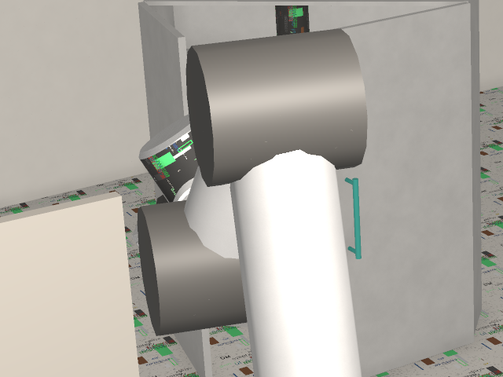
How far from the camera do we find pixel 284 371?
0.971m

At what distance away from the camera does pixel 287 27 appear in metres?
2.949

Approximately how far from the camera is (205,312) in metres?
1.032

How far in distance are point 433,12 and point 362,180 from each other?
1.099ft

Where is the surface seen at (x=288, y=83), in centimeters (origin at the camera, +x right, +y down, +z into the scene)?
(2.3, -6.7, 95.3)

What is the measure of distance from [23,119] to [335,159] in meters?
2.982

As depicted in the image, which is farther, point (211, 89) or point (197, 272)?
point (197, 272)

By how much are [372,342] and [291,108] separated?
6.451ft

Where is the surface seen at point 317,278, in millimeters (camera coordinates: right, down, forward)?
(43, 59, 967)

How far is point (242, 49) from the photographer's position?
3.170 feet

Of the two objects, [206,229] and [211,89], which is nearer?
[211,89]

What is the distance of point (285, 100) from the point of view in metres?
0.950

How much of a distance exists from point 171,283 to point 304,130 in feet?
0.484

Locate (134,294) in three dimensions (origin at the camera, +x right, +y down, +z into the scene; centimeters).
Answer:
(-26.4, 23.9, 334.1)

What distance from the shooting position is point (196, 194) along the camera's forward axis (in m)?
1.020

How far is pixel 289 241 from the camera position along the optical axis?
3.163ft

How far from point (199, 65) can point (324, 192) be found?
0.116 m

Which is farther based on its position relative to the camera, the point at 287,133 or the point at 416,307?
the point at 416,307

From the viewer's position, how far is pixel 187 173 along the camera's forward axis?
1.306m

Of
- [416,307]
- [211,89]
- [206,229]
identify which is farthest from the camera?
[416,307]

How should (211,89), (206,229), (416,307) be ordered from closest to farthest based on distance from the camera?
1. (211,89)
2. (206,229)
3. (416,307)

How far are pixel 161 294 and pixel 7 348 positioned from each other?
87.6 cm

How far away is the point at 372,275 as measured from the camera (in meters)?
2.829
